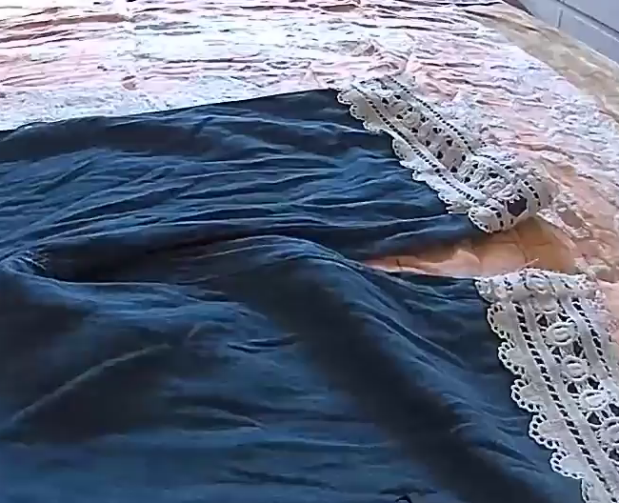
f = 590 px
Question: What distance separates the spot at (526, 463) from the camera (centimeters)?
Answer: Maybe 18.8 cm.

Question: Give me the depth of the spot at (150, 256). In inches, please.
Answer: The camera is 10.5 in from the spot at (150, 256).

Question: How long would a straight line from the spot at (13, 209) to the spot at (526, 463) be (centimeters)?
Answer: approx 29.6 cm

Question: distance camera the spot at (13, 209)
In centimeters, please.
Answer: 31.1 cm from the camera.

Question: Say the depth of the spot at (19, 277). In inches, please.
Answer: The camera is 8.6 in from the spot at (19, 277).

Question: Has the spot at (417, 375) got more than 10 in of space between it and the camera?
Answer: no

